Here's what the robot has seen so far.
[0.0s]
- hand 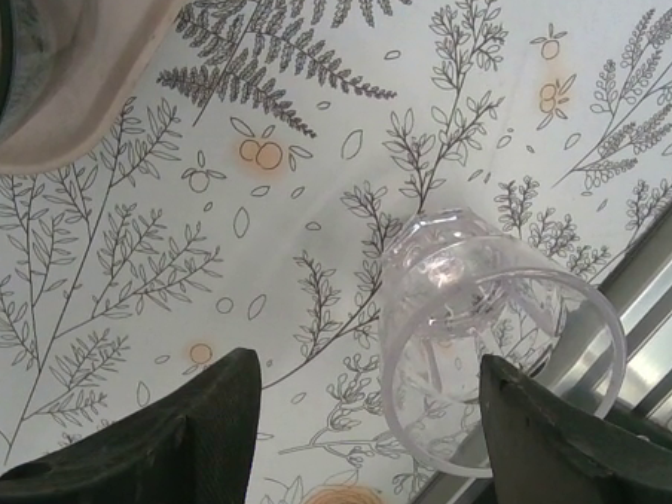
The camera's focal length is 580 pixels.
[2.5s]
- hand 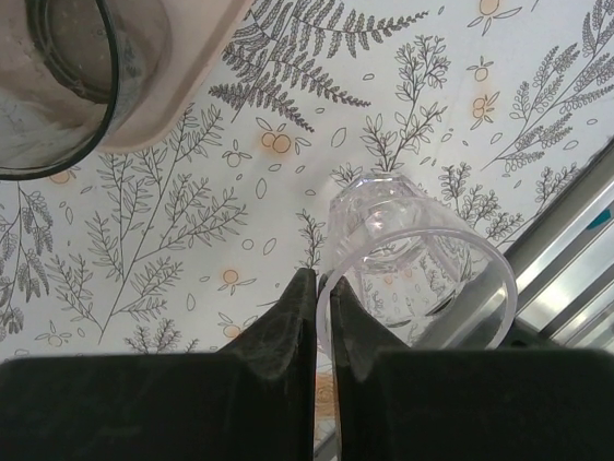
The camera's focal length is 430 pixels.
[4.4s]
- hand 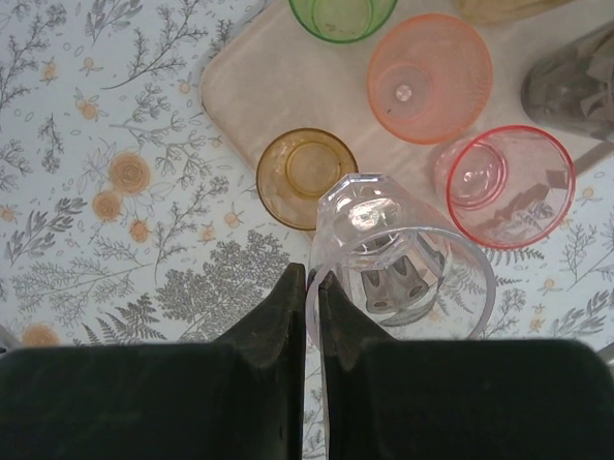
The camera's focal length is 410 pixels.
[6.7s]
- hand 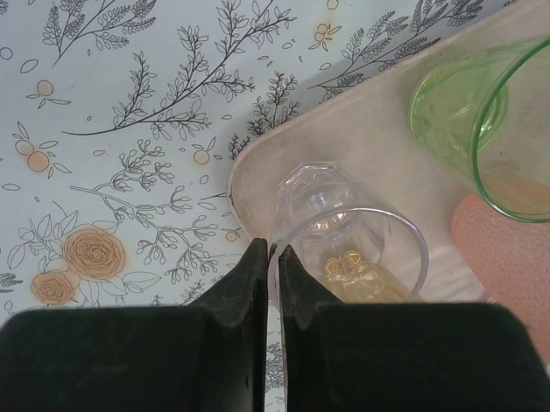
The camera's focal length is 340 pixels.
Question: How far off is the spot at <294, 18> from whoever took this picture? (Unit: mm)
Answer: 179mm from the camera.

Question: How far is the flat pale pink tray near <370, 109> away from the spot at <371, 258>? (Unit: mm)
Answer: Around 94mm.

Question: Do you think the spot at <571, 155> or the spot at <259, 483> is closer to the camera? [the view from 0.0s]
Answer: It's the spot at <571, 155>.

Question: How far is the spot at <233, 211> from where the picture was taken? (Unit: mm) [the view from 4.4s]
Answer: 383mm or so.

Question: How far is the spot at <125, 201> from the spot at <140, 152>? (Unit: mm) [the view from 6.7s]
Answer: Best guess: 33mm.

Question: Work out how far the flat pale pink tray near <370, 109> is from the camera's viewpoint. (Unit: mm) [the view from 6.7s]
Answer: Somewhere near 197mm.

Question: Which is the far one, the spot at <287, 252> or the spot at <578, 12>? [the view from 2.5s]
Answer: That would be the spot at <287, 252>.

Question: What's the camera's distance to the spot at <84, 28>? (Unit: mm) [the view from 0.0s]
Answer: About 171mm from the camera.

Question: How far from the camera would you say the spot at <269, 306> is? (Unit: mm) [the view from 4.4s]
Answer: Close to 102mm.

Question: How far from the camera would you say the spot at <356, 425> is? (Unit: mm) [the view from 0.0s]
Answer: I'd say 235mm.

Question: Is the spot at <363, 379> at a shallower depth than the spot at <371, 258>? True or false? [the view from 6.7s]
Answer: True.

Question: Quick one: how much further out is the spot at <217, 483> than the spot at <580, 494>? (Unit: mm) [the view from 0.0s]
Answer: Depth difference is 31mm.

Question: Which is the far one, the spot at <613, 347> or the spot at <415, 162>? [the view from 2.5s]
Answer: The spot at <613, 347> is farther.

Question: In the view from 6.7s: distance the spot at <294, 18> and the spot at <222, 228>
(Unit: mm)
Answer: ~128mm

